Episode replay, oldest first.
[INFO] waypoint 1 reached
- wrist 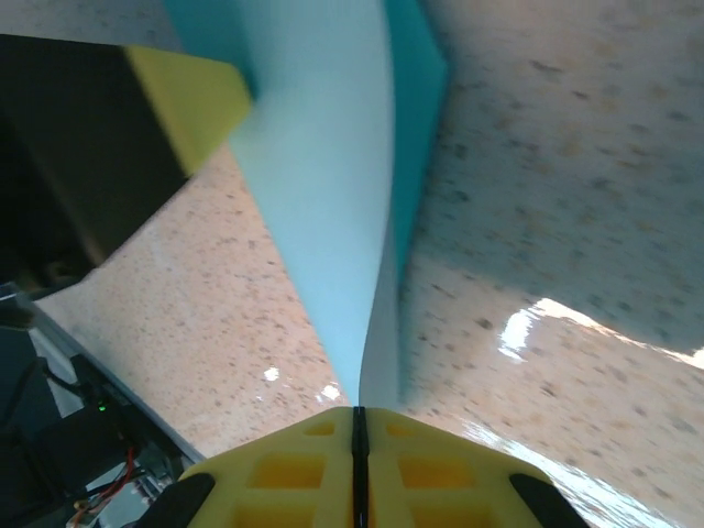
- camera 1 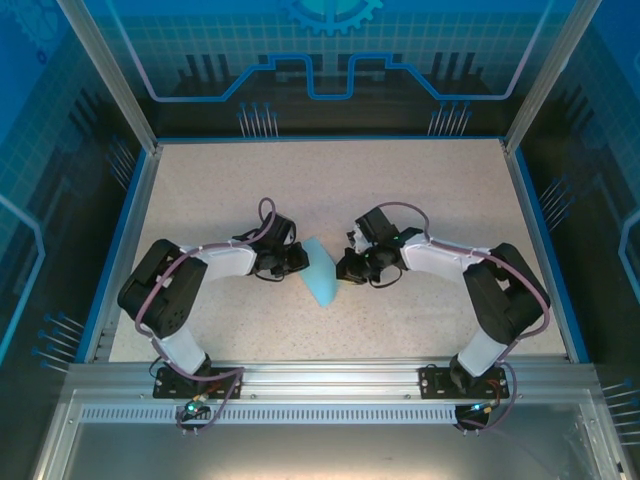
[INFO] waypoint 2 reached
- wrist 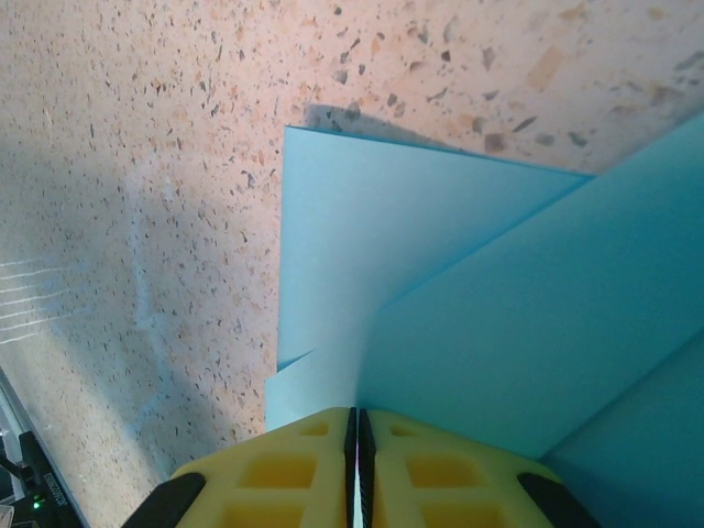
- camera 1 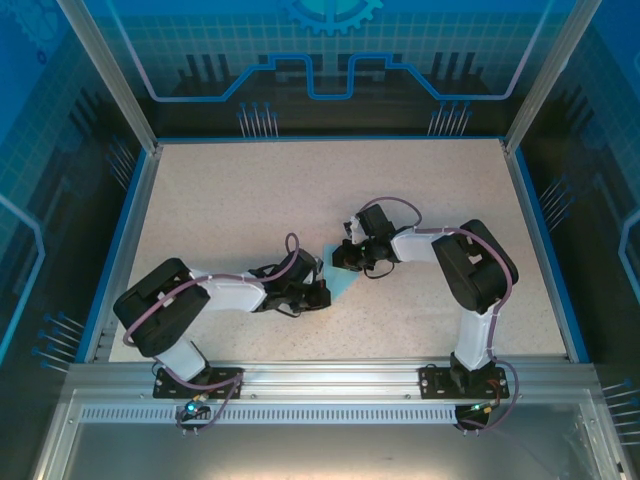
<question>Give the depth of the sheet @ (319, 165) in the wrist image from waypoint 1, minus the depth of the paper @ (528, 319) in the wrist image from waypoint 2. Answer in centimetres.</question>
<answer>7.1</answer>
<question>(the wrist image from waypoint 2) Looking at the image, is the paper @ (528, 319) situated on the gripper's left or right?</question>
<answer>right</answer>
